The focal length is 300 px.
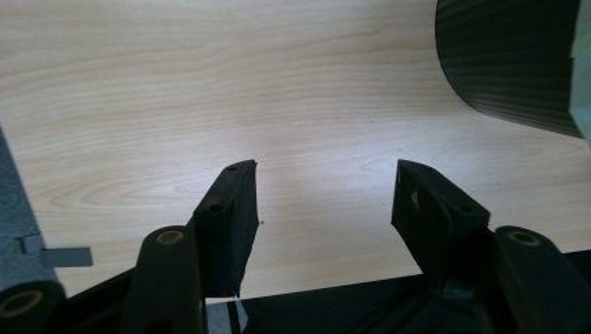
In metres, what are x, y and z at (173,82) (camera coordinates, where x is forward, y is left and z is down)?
(0.270, 0.110, -0.077)

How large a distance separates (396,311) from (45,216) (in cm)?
42.0

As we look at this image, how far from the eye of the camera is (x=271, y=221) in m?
0.318

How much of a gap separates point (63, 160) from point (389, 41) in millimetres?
323

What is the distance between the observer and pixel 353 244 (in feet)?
1.105

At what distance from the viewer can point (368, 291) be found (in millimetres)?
391

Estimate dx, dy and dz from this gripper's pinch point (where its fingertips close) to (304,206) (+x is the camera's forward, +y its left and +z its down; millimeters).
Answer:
(204, 1, 33)

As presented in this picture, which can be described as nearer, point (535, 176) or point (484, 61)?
point (484, 61)

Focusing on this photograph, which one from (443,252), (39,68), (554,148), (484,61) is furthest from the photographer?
(554,148)

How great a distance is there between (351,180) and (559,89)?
0.585 feet

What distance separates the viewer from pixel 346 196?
0.320 m

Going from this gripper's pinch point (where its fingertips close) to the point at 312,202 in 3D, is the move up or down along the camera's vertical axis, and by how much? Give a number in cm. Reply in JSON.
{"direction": "down", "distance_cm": 2.9}

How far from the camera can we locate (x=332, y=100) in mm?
289

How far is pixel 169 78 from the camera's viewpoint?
26.9cm

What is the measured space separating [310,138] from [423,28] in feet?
0.479

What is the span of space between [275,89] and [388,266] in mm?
236

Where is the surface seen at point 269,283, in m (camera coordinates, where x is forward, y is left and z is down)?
(0.339, 0.030, 0.130)

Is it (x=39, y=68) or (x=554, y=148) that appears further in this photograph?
(x=554, y=148)

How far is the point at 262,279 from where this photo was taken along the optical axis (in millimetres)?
337

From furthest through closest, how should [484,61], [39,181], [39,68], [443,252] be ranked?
[39,181] → [39,68] → [484,61] → [443,252]

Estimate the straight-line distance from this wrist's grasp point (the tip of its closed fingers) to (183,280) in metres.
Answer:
0.066

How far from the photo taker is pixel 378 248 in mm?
342

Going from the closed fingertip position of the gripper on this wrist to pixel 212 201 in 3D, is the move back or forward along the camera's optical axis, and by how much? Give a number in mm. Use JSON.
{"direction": "back", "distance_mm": 36}

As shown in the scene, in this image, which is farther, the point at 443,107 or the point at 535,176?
the point at 535,176

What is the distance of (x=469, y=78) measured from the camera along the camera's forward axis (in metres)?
0.259

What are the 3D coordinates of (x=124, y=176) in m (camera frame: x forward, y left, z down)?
(0.289, 0.165, 0.008)

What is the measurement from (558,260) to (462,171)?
0.294 m
